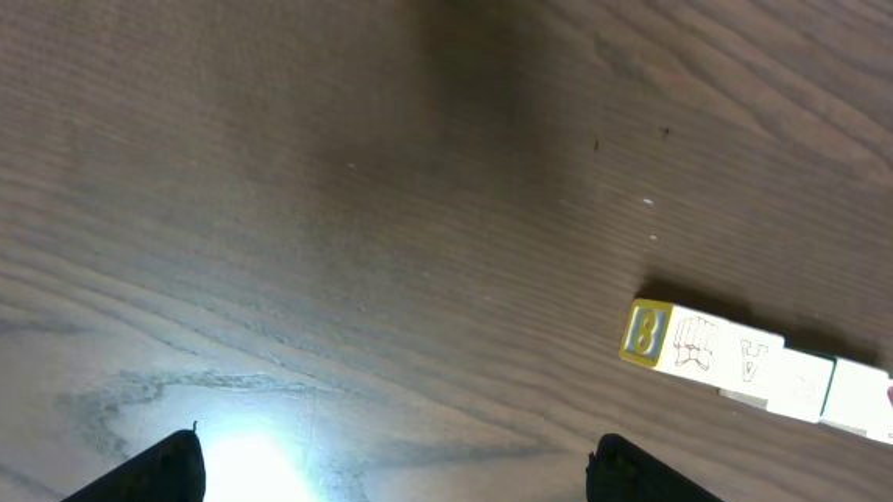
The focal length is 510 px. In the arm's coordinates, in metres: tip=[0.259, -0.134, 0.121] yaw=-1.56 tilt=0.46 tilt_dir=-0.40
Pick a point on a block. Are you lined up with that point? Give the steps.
Block: pixel (856, 406)
Spot straight below the gripper: (337, 345)
Gap right in the picture ≈ 0.245 m
Gap up in the picture ≈ -0.028 m
Picture right, in the arm's axes = (cos(yaw), sin(yaw)) = (cos(-1.56), sin(-1.56)) = (0.011, -1.000)
Picture up, in the arm's axes = (-sin(yaw), cos(yaw)) = (1.000, 0.011)
Move = gap right * picture right + gap up * picture up = 0.245 * (0.011, -1.000) + (-0.028) * (1.000, 0.011) = (-0.025, -0.245) m
New position = tip + move = (0.259, -0.134) + (-0.025, -0.245) = (0.234, -0.379) m
Length of the move = sqrt((-0.025)^2 + (-0.245)^2) = 0.246 m
Lined up (within 0.02 m)? 0.246 >= 0.02, so no
